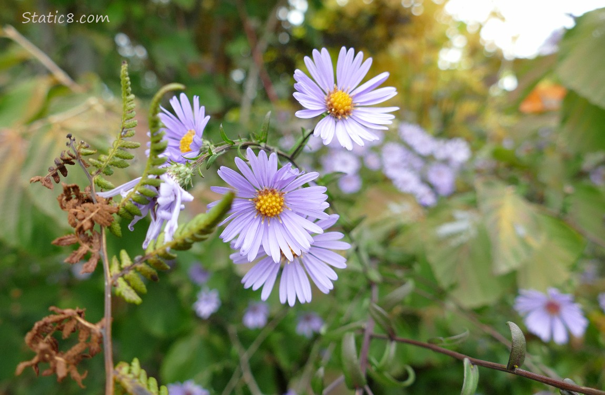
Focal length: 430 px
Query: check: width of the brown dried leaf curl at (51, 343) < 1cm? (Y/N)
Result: N
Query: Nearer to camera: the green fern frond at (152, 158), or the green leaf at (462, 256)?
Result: green fern frond
